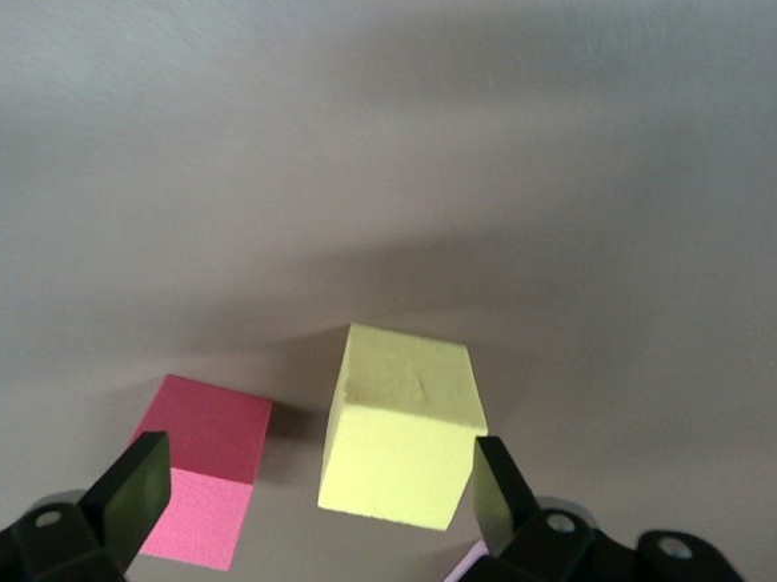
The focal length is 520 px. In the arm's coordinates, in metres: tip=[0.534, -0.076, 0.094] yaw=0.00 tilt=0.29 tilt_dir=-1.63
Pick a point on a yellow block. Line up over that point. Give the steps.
Yellow block: pixel (405, 425)
Where the gripper would land: (337, 315)
Error right in the picture: about 0.030 m
Error up in the picture: about -0.016 m
Picture right, in the arm's axes = (cos(yaw), sin(yaw)) = (cos(0.00), sin(0.00)) = (1.000, 0.000)
Picture up, in the arm's axes = (-sin(yaw), cos(yaw)) = (0.000, 1.000)
Move = error right * picture right + error up * picture up = 0.030 * (1.000, 0.000) + (-0.016) * (0.000, 1.000) = (0.030, -0.016) m
Target = tip + move = (0.534, -0.076) + (0.030, -0.016) = (0.564, -0.092) m
Length of the move = sqrt(0.030^2 + (-0.016)^2) = 0.034 m
Lined up before the move (within 0.02 m)? 0.034 >= 0.02, so no
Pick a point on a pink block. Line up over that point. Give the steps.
Pink block: pixel (215, 425)
Where the gripper would land: (337, 315)
Error right in the picture: about -0.062 m
Error up in the picture: about -0.050 m
Picture right, in the arm's axes = (cos(yaw), sin(yaw)) = (cos(0.00), sin(0.00)) = (1.000, 0.000)
Picture up, in the arm's axes = (-sin(yaw), cos(yaw)) = (0.000, 1.000)
Move = error right * picture right + error up * picture up = -0.062 * (1.000, 0.000) + (-0.050) * (0.000, 1.000) = (-0.062, -0.050) m
Target = tip + move = (0.534, -0.076) + (-0.062, -0.050) = (0.472, -0.126) m
Length of the move = sqrt((-0.062)^2 + (-0.050)^2) = 0.080 m
Lined up before the move (within 0.02 m)? 0.080 >= 0.02, so no
